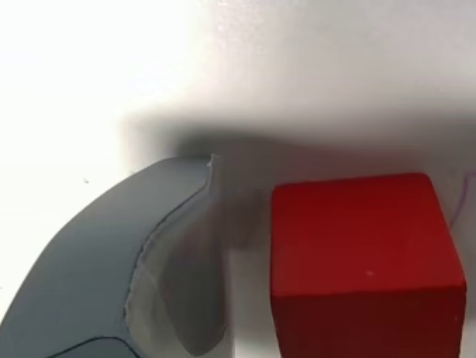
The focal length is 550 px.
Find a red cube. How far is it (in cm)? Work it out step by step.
Pixel: (366, 271)
Edges: (271, 289), (462, 272)
Span in the image = sqrt((462 - 271)^2 + (289 - 272)^2) = 192 px
Actual span ≈ 4.0 cm
Depth = focal length * actual span / span in the image = 550 * 4.0 / 192 = 11.5 cm
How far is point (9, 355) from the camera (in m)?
0.07
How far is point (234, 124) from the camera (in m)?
0.14
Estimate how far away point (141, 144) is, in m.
0.14
